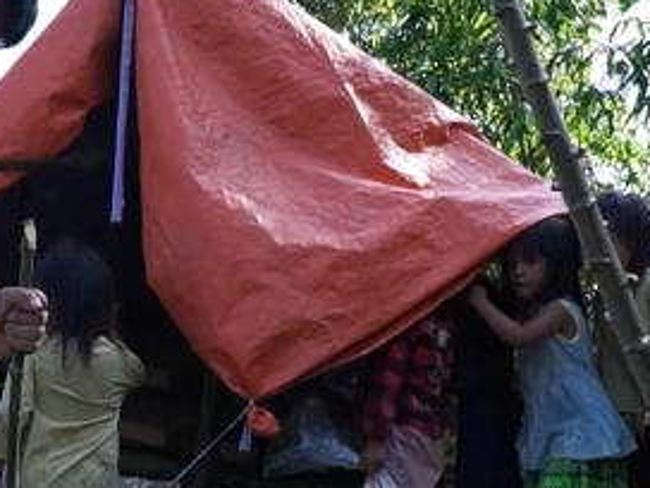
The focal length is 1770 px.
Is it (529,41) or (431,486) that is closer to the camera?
(529,41)

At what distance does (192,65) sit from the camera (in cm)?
414

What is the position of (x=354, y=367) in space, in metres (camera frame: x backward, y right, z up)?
(-4.41, 0.07, -0.30)

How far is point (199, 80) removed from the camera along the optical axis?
413 centimetres

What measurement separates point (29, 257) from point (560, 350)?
2.42 metres

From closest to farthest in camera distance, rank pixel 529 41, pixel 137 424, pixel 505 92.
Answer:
pixel 529 41 < pixel 137 424 < pixel 505 92

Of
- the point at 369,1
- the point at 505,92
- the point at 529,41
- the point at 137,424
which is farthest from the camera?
the point at 369,1

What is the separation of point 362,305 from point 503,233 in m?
0.34

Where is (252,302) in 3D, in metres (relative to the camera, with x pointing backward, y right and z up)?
(-3.85, -0.16, -0.13)

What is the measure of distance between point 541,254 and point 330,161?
0.54 meters

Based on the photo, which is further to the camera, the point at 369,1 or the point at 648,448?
the point at 369,1

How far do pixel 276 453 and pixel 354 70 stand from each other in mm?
960

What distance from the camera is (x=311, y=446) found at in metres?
4.34

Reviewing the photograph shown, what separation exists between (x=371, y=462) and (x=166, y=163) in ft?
2.74

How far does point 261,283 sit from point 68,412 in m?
0.56

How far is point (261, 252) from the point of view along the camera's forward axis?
3869mm

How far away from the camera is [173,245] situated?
4.00m

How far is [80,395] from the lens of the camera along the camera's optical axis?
4017 mm

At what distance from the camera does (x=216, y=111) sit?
4.11m

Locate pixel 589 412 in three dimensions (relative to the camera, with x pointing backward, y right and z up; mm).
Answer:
(-4168, 597, -383)

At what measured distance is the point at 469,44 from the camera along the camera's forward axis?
8131 mm

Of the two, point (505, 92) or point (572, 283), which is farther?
point (505, 92)

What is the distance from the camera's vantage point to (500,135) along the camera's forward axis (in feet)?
24.2
